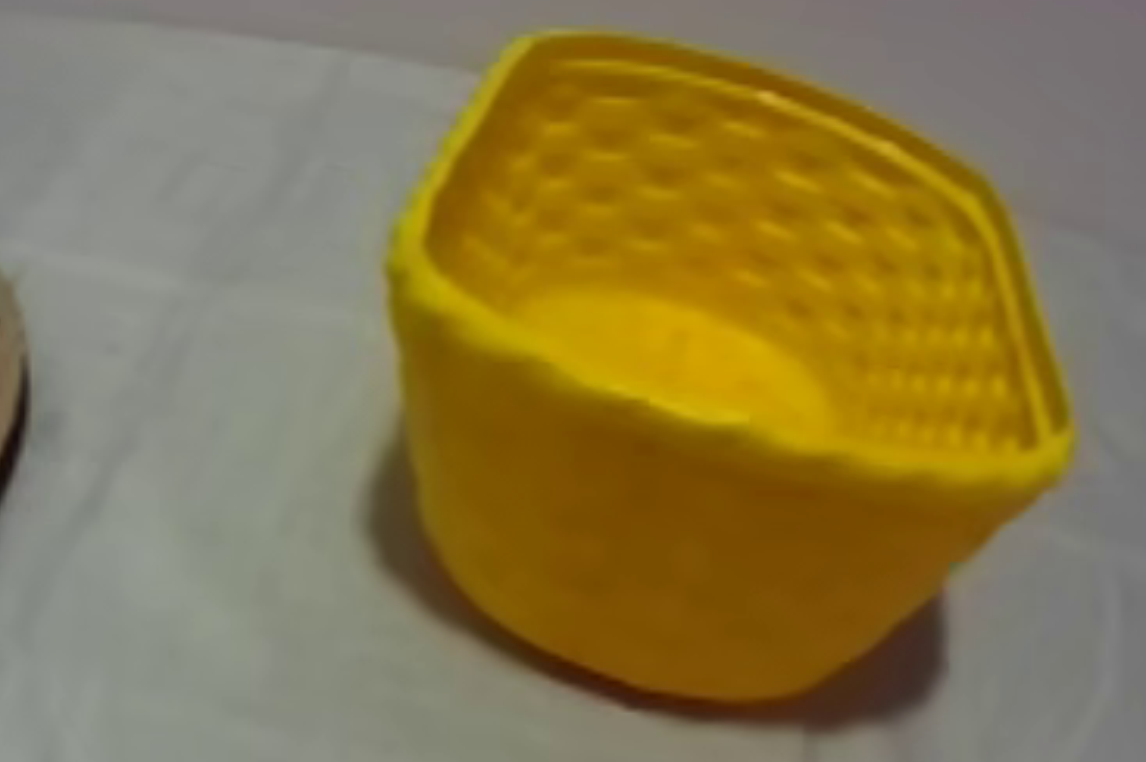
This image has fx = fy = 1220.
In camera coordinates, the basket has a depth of 26 centimeters.
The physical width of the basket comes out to 16 centimeters.
